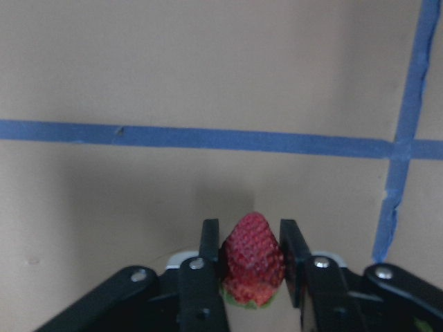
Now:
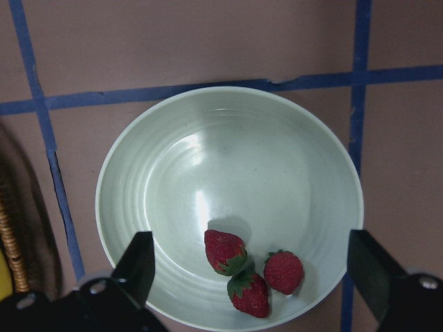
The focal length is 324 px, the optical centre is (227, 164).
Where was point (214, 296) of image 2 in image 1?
out of view
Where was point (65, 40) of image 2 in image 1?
out of view
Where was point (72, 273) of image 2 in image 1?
out of view
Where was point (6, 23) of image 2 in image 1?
out of view
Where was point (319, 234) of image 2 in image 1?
out of view
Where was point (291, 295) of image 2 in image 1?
out of view
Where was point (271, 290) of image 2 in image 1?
out of view
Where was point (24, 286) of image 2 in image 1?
out of view
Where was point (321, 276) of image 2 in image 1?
out of view
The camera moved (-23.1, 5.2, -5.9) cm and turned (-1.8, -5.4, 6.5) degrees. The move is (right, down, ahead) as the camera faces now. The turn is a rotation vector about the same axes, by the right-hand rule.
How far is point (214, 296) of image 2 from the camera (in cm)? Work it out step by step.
Same point in image 1: out of view, so can't triangulate
Depth by eye: about 27.8 cm
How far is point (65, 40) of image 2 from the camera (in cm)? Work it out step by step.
Same point in image 1: out of view, so can't triangulate
Depth by eye: about 23.3 cm
